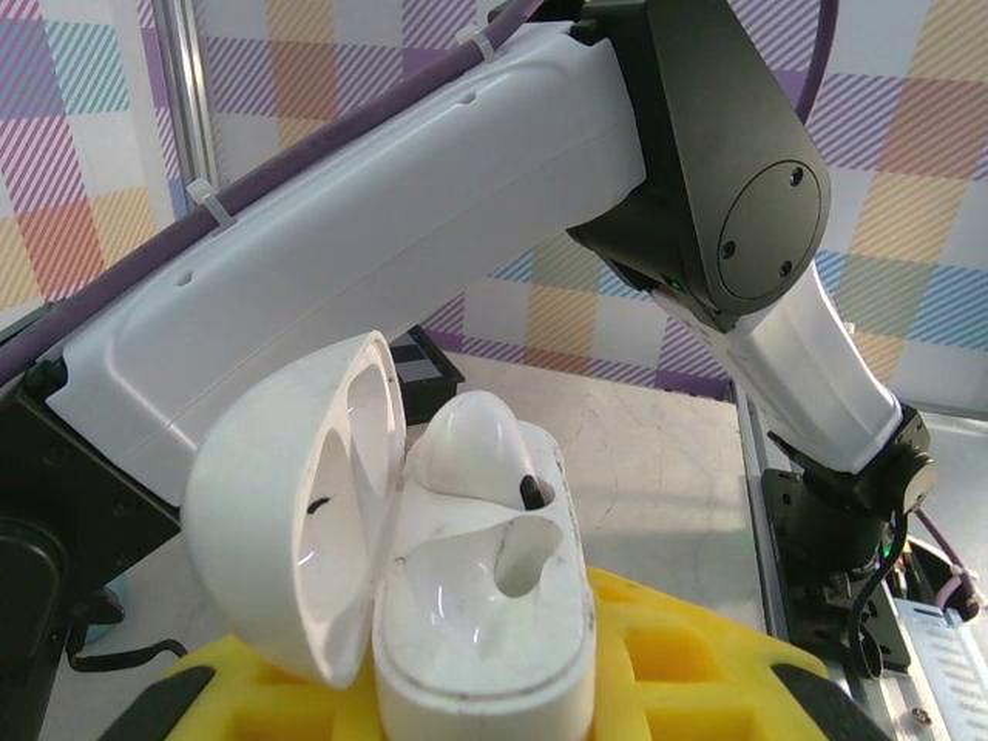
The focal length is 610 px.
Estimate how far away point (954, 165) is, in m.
0.60
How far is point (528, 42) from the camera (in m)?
0.18
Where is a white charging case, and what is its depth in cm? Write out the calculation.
Location: (324, 548)
Endpoints: (218, 422), (593, 667)
Apparent size = √((593 - 218)² + (667 - 422)²) = 448 px
Physical size ≈ 4.2 cm
Distance = focal length · physical size / apparent size = 610 · 4.2 / 448 = 5.7 cm
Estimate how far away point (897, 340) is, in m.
0.69
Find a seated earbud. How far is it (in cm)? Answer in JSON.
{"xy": [471, 454], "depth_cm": 7.6}
